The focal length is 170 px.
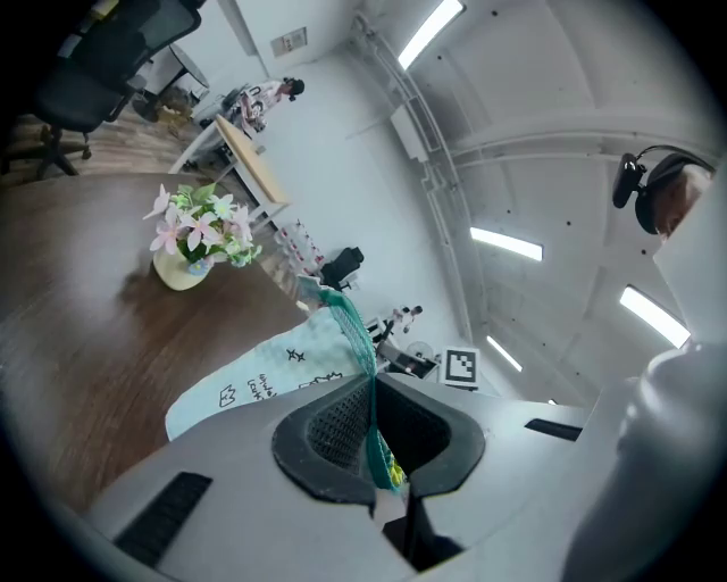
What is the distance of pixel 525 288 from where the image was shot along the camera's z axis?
2.851m

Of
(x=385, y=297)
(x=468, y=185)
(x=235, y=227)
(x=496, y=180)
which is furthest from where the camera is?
(x=385, y=297)

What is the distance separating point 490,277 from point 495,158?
9.736 ft

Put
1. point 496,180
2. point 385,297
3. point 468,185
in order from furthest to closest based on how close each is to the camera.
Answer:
point 385,297
point 468,185
point 496,180

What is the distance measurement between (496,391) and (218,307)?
5795 millimetres

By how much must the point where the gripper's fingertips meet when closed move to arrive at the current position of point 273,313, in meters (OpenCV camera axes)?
(-0.314, 0.023, 0.395)

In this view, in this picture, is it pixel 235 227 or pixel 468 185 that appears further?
pixel 468 185

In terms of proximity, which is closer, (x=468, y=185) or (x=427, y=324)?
(x=468, y=185)

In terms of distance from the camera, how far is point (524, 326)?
3369 millimetres

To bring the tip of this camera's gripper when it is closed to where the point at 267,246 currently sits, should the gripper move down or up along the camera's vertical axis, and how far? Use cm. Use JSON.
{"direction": "up", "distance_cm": 70.0}

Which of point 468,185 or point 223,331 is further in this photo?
point 468,185

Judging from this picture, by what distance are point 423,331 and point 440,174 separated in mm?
3918

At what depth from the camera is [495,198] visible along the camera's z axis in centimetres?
237.2

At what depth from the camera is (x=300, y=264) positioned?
2.724 metres

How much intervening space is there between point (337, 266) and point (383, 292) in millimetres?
1313

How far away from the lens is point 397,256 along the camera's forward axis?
11.919 ft

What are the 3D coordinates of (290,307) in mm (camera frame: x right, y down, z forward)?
(-302, 70, 624)

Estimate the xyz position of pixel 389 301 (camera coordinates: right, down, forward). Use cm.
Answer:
(47.8, 29.6, 406.1)

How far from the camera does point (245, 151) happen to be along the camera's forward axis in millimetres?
1068

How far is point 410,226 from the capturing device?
3431 millimetres

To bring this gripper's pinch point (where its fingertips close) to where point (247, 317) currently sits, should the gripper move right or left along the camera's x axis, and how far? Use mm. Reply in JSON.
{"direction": "left", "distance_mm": 324}

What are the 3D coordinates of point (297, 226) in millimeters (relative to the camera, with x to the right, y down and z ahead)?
(-1236, -1078, 2733)

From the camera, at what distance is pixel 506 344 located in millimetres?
4432

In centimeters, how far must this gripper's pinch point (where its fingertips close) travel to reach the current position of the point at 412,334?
493.0

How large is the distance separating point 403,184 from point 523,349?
5213 mm

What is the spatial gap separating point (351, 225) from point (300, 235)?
38.24 inches

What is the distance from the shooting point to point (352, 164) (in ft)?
8.758
